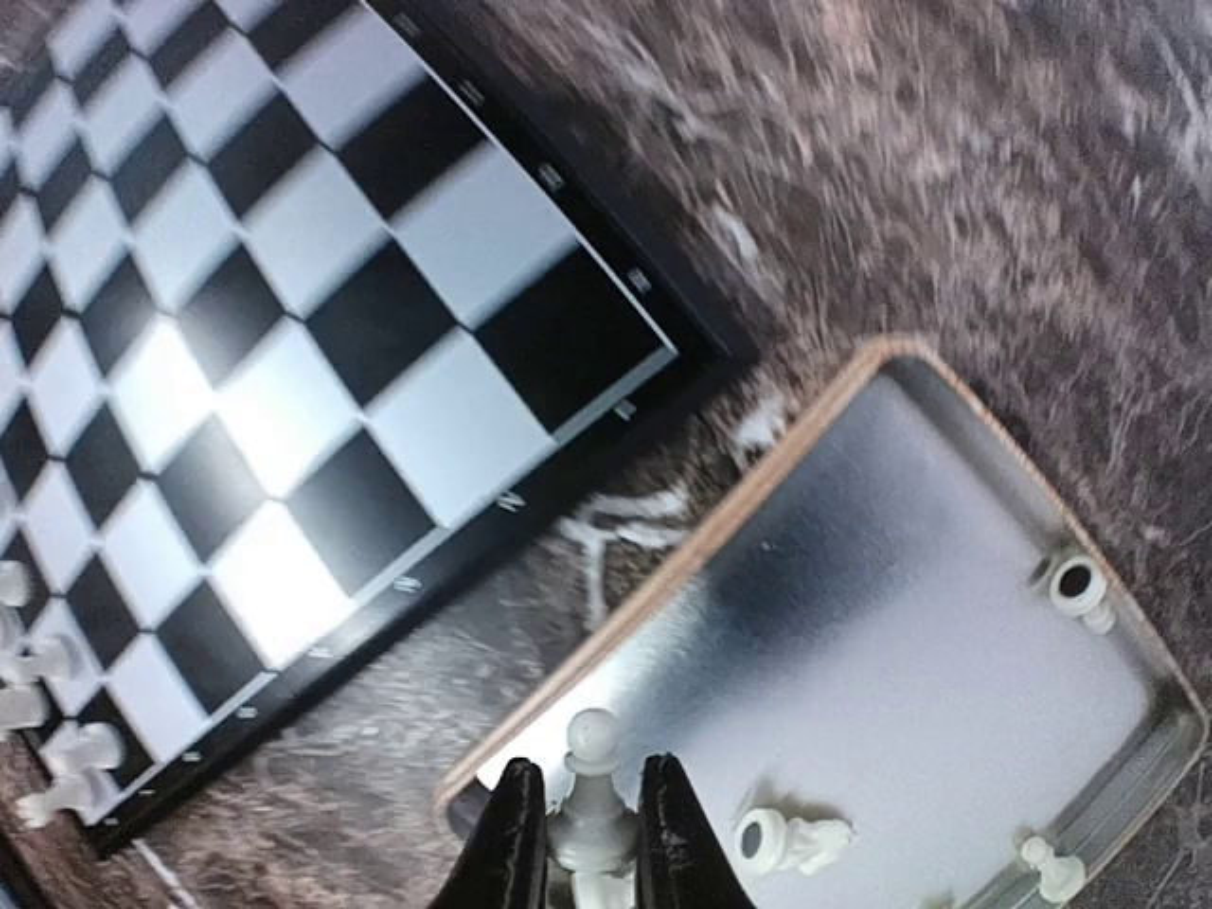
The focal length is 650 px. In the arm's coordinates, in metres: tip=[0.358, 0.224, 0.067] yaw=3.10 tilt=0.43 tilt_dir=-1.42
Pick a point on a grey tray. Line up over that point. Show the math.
Grey tray: pixel (853, 652)
Spot straight below the gripper: (612, 664)
Gap right in the image ~ 0.060 m
Gap up in the image ~ 0.001 m
Image right, in the arm's axes = (cos(yaw), sin(yaw)) = (cos(3.10), sin(3.10)) = (-0.999, 0.042)
Image up, in the arm's axes = (-sin(yaw), cos(yaw)) = (-0.042, -0.999)
Move = gap right * image right + gap up * image up = 0.060 * (-0.999, 0.042) + 0.001 * (-0.042, -0.999) = (-0.060, 0.002) m
Goal = tip + move = (0.358, 0.224) + (-0.060, 0.002) = (0.298, 0.226) m
Distance to move = sqrt((-0.060)**2 + 0.002**2) = 0.060 m
Lined up already (within 0.02 m)? 0.060 >= 0.02, so no
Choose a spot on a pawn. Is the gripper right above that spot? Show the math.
Pawn: pixel (1063, 875)
Spot straight below the gripper: (612, 664)
Gap right in the image ~ 0.138 m
Gap up in the image ~ -0.076 m
Image right, in the arm's axes = (cos(yaw), sin(yaw)) = (cos(3.10), sin(3.10)) = (-0.999, 0.042)
Image up, in the arm's axes = (-sin(yaw), cos(yaw)) = (-0.042, -0.999)
Move = gap right * image right + gap up * image up = 0.138 * (-0.999, 0.042) + (-0.076) * (-0.042, -0.999) = (-0.135, 0.082) m
Goal = tip + move = (0.358, 0.224) + (-0.135, 0.082) = (0.223, 0.306) m
Distance to move = sqrt((-0.135)**2 + 0.082**2) = 0.158 m
Lined up (within 0.02 m)? 0.158 >= 0.02, so no
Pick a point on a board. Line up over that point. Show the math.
Board: pixel (334, 330)
Spot straight below the gripper: (612, 664)
Gap right in the image ~ -0.064 m
Gap up in the image ~ 0.079 m
Image right, in the arm's axes = (cos(yaw), sin(yaw)) = (cos(3.10), sin(3.10)) = (-0.999, 0.042)
Image up, in the arm's axes = (-sin(yaw), cos(yaw)) = (-0.042, -0.999)
Move = gap right * image right + gap up * image up = -0.064 * (-0.999, 0.042) + 0.079 * (-0.042, -0.999) = (0.061, -0.082) m
Goal = tip + move = (0.358, 0.224) + (0.061, -0.082) = (0.419, 0.142) m
Distance to move = sqrt(0.061**2 + (-0.082)**2) = 0.102 m
Lined up already (within 0.02 m)? 0.102 >= 0.02, so no
